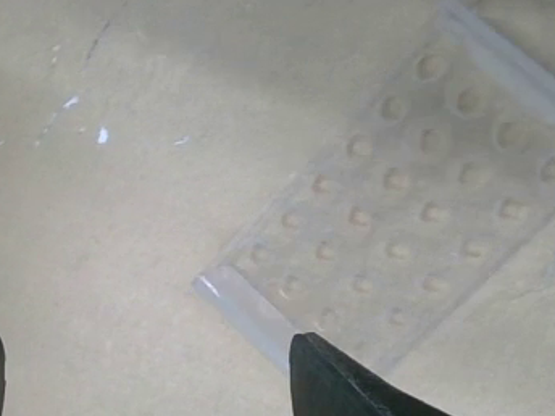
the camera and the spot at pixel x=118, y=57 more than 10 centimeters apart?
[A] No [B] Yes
[B]
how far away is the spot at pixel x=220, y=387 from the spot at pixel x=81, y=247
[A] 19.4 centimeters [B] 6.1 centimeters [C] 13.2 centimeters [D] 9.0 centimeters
[D]
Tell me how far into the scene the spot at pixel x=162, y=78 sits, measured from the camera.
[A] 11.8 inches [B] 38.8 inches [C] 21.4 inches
[A]
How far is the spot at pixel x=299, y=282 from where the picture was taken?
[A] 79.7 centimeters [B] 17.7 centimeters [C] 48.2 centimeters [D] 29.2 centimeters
[D]
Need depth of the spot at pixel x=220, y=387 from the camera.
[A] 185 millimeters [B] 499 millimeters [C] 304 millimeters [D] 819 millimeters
[C]
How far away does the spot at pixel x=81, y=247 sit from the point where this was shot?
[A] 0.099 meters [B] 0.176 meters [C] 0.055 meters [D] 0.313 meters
[D]
